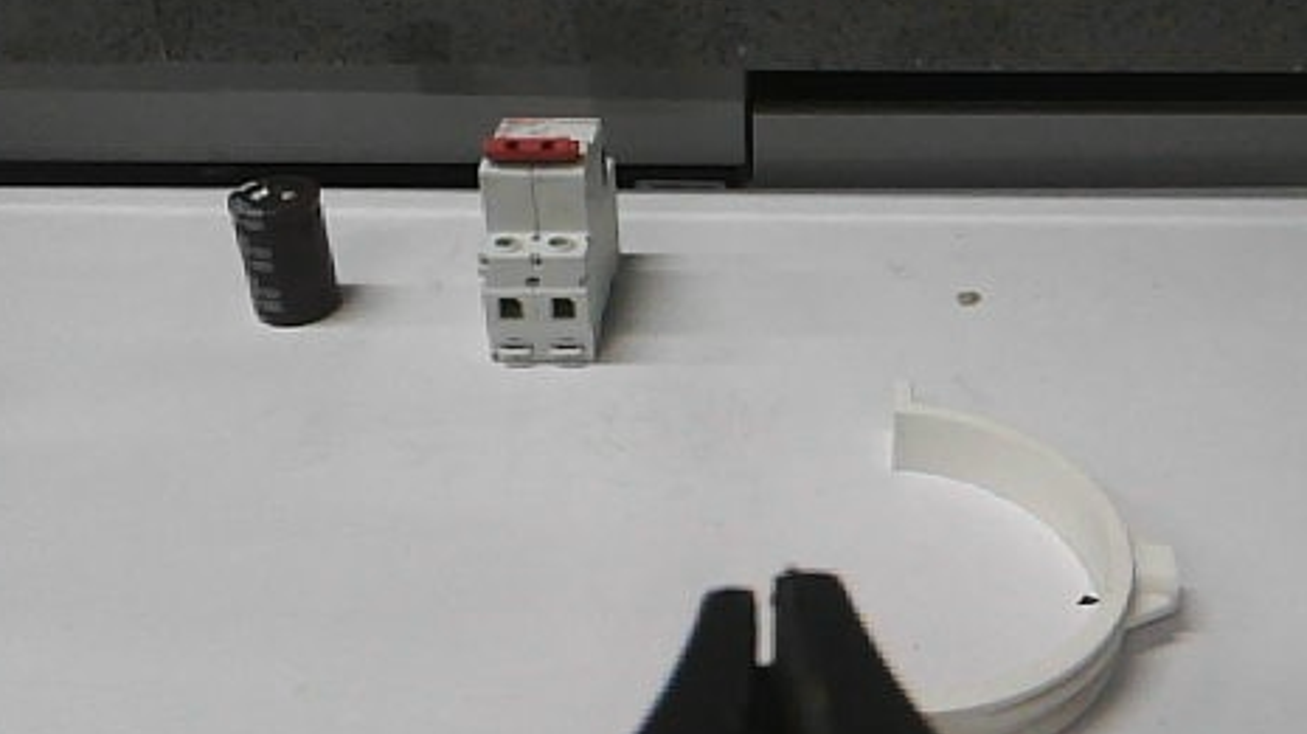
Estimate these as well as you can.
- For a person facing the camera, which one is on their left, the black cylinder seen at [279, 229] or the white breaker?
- the white breaker
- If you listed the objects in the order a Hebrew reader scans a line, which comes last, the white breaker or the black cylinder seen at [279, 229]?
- the black cylinder
